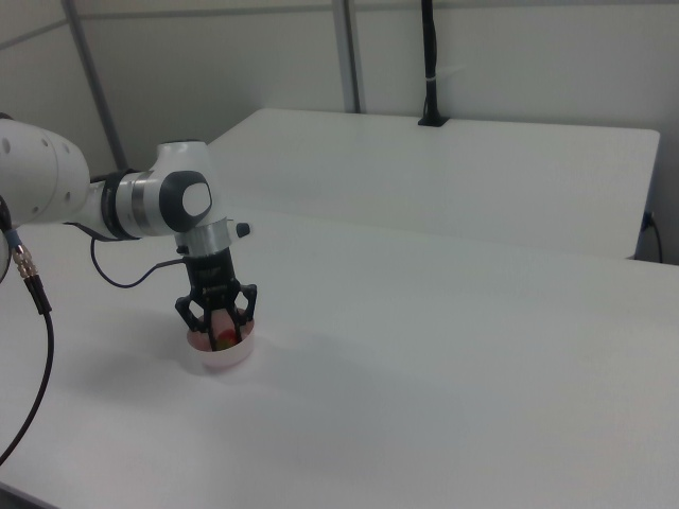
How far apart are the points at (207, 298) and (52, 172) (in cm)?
42.4
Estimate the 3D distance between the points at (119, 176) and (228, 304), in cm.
27.3
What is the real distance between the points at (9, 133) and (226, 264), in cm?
45.3
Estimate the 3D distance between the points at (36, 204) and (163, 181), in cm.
24.5
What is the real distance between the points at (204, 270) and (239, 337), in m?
0.141
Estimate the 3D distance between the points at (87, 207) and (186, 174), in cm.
14.5
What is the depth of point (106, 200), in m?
0.926
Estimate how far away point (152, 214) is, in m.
0.906
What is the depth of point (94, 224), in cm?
93.2
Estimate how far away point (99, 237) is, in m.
0.965
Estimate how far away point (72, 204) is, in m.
0.721
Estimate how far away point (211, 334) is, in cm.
109.2
